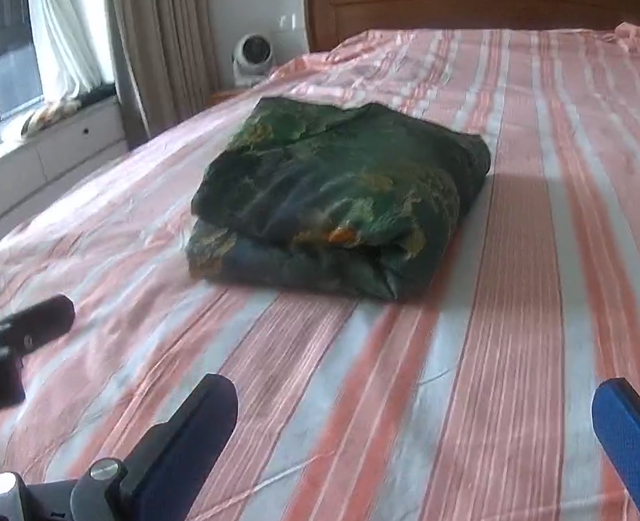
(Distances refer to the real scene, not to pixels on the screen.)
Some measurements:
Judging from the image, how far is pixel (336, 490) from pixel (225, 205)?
31.5 cm.
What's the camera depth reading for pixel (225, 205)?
45.5 cm.
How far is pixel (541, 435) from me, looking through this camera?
24.5 cm.
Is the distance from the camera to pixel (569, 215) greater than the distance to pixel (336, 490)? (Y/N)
Y.
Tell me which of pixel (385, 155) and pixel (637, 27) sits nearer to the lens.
Pixel (385, 155).
